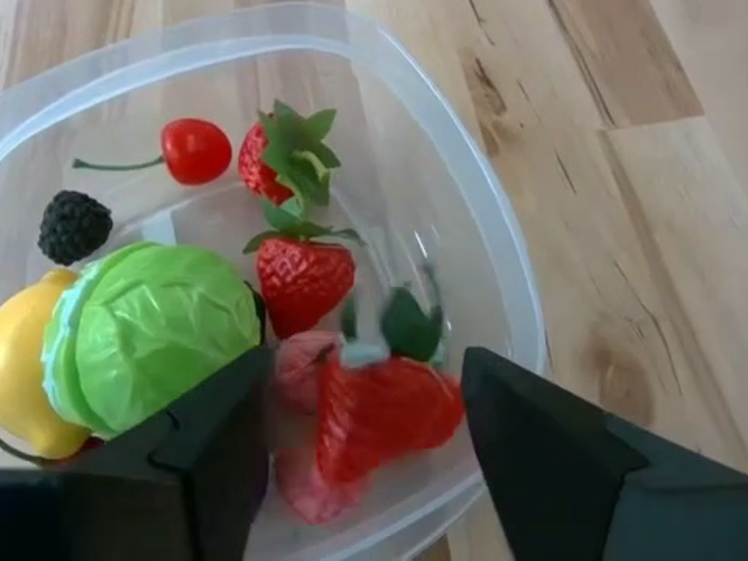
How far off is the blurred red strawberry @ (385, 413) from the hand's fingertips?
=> 2.1 centimetres
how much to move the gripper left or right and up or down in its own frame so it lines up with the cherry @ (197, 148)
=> left: 5.9 centimetres, up: 3.9 centimetres
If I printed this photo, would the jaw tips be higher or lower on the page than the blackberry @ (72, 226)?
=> lower
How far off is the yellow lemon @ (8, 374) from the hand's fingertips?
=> 10.3 centimetres
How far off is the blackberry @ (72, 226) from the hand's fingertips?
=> 12.8 centimetres
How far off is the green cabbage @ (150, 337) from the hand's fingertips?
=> 5.2 centimetres
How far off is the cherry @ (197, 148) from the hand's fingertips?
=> 11.6 centimetres
